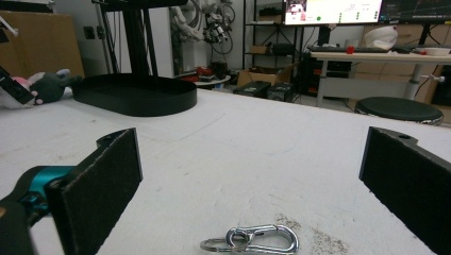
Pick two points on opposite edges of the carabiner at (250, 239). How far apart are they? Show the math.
True span ≈ 6.1 cm
Edges: (206, 239), (298, 239)
Apparent span = 298 − 206 = 92 px
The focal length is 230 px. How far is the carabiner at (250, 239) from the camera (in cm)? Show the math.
Depth = focal length × true span / apparent span = 230 × 6.1 / 92 = 15.2 cm
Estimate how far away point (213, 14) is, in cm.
345.6
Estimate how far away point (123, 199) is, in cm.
8.2
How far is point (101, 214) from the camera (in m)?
0.07
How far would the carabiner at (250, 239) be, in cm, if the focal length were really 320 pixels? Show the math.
Depth = focal length × true span / apparent span = 320 × 6.1 / 92 = 21.2 cm
